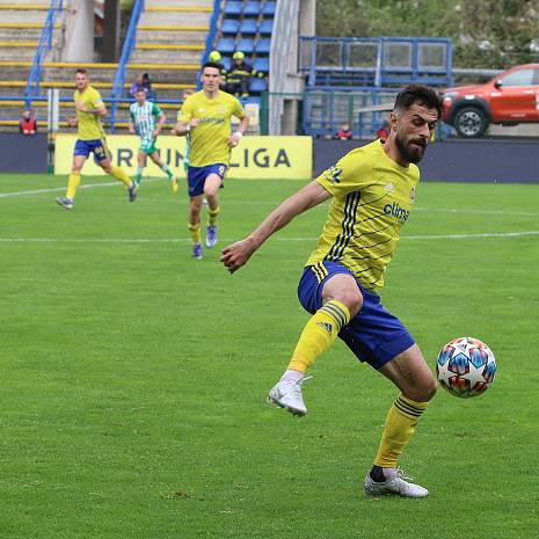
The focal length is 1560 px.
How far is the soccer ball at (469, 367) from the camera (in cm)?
755.5
